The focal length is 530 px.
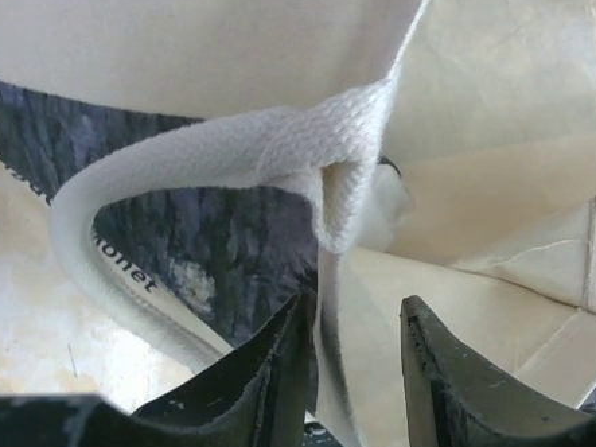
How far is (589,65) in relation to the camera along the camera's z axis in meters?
0.303

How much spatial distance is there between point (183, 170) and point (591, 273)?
0.200 meters

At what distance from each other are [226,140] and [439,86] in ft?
0.869

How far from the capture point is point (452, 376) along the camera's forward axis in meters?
0.088

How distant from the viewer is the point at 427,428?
0.085 m

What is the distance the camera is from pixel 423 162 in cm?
38.7

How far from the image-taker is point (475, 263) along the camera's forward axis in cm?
27.8

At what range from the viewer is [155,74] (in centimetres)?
17.9

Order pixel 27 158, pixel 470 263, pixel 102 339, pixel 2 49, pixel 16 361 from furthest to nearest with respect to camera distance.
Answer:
pixel 102 339 → pixel 16 361 → pixel 470 263 → pixel 27 158 → pixel 2 49

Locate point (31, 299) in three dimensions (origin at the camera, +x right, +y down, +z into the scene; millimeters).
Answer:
(-147, 43, 306)

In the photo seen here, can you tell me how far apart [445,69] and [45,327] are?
11.53 inches

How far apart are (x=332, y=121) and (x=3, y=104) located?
190 mm

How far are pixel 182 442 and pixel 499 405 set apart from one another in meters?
0.050

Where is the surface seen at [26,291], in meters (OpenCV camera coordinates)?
(-0.149, 0.038, 0.304)

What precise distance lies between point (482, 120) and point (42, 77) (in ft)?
0.862

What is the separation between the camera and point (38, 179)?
0.252 meters

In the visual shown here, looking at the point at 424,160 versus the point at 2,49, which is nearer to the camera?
the point at 2,49

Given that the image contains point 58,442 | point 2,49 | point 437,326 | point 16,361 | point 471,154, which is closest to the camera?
point 58,442

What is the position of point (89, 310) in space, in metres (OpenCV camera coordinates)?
(-0.123, 0.052, 0.325)

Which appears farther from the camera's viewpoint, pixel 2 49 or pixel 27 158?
pixel 27 158

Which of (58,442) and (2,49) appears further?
(2,49)

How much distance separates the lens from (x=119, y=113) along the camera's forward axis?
0.198 m

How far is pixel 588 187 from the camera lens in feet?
1.041
